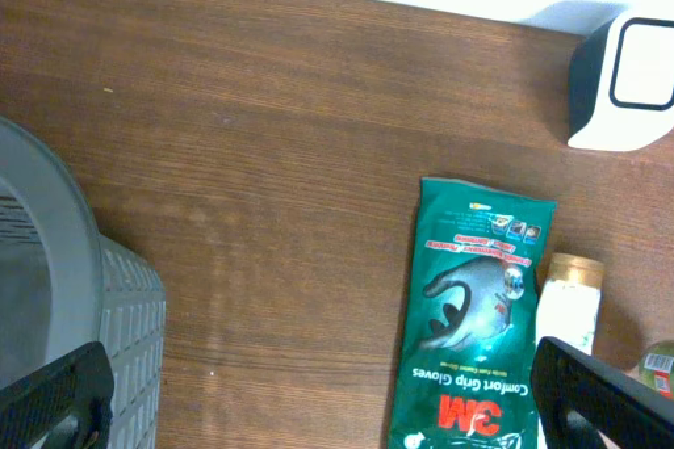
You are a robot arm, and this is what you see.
left or right the basket at pixel column 26, row 286	left
the packet at pixel column 464, row 407 lateral side	right
the packet at pixel column 464, row 407 vertical misalignment, end effector frame	down by 27.2 cm
